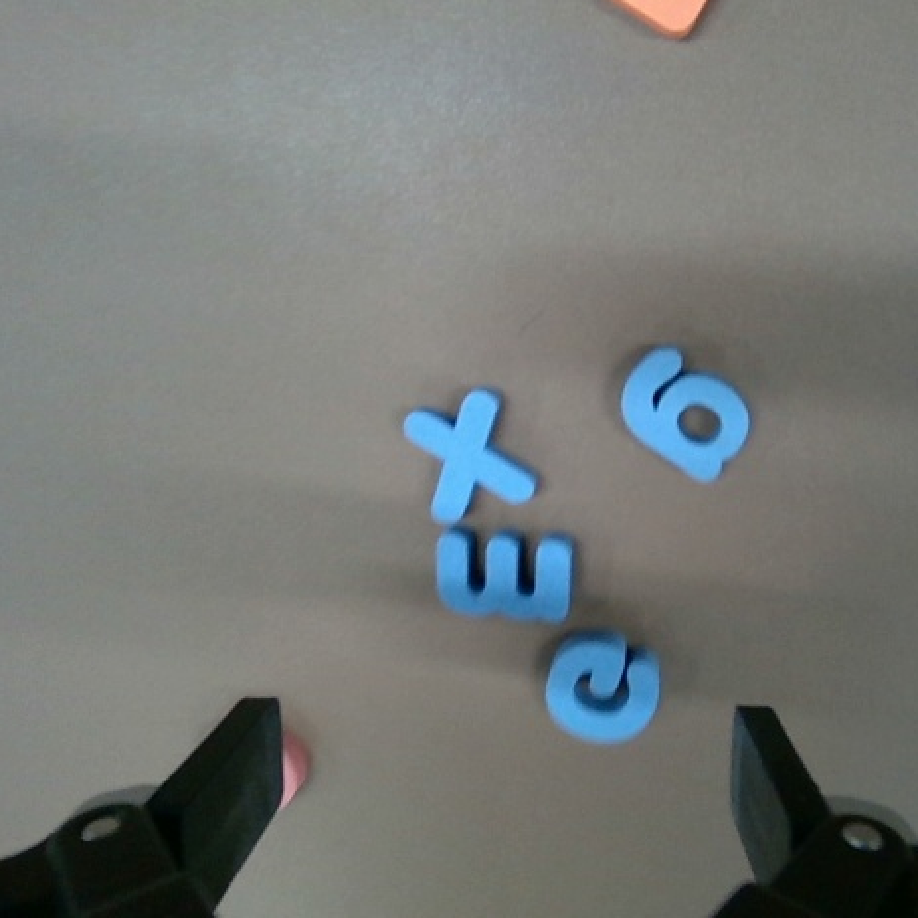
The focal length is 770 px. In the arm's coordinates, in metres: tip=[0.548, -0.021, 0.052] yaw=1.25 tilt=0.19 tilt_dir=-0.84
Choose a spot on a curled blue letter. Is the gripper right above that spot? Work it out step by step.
Curled blue letter: at (604, 681)
Spot straight below the gripper: (536, 628)
Error right in the picture: about 0.019 m
Error up in the picture: about -0.016 m
Picture right, in the arm's axes = (cos(yaw), sin(yaw)) = (cos(1.25), sin(1.25)) = (0.315, 0.949)
Picture up, in the arm's axes = (-sin(yaw), cos(yaw)) = (-0.949, 0.315)
Move = error right * picture right + error up * picture up = 0.019 * (0.315, 0.949) + (-0.016) * (-0.949, 0.315) = (0.021, 0.013) m
New position = tip + move = (0.548, -0.021) + (0.021, 0.013) = (0.569, -0.008) m
Distance to move = sqrt(0.021^2 + 0.013^2) = 0.025 m
Lined up (within 0.02 m)? 0.025 >= 0.02, so no
